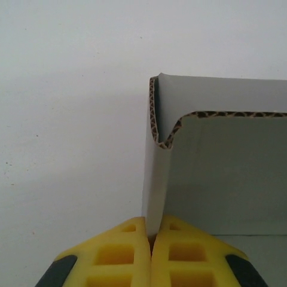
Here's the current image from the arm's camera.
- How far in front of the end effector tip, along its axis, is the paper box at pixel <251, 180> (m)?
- 0.021 m.
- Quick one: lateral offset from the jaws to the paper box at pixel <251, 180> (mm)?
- Right 48 mm.
